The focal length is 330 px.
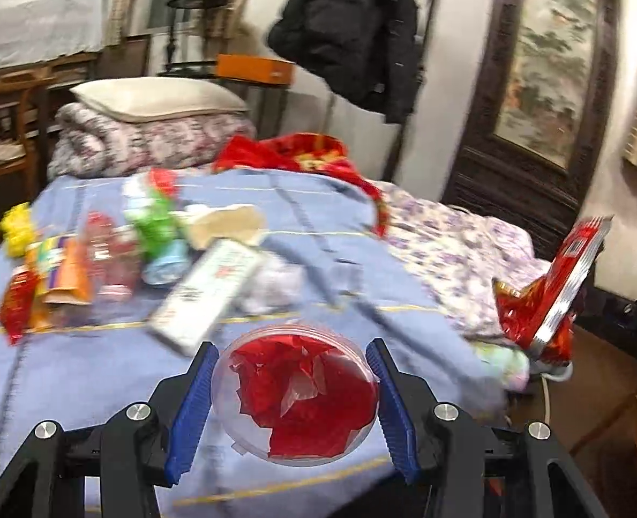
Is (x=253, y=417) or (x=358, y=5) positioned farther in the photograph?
(x=358, y=5)

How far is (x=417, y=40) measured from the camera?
0.957 meters

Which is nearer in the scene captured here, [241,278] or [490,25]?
[241,278]

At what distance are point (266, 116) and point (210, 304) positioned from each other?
1694 mm

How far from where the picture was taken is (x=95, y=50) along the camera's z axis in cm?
213.8

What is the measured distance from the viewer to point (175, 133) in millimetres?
1034

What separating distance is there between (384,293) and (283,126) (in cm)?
161.7

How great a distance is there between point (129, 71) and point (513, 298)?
305.6 centimetres

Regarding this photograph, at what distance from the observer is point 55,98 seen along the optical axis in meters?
2.013

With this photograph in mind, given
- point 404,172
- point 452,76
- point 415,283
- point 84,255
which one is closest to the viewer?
point 84,255

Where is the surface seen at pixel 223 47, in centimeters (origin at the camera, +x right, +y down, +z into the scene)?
(-54.2, -126.4, 160.6)

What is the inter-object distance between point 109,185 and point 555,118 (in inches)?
56.03

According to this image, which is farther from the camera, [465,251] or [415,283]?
[465,251]

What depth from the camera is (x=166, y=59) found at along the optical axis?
160.8cm

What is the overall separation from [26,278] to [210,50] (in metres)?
1.988

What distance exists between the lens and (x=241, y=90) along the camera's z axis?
1.658 meters

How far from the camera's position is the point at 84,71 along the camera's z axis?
7.067 feet

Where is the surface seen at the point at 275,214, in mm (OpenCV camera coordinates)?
(-58, -61, 440)

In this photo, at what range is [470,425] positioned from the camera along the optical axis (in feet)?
0.213

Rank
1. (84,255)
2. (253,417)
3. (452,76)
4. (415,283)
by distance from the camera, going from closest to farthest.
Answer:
(253,417), (84,255), (415,283), (452,76)

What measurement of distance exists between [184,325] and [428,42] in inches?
58.64

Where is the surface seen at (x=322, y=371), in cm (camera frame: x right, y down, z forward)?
(0.1, 3.4, 9.5)

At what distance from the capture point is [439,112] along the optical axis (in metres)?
1.337
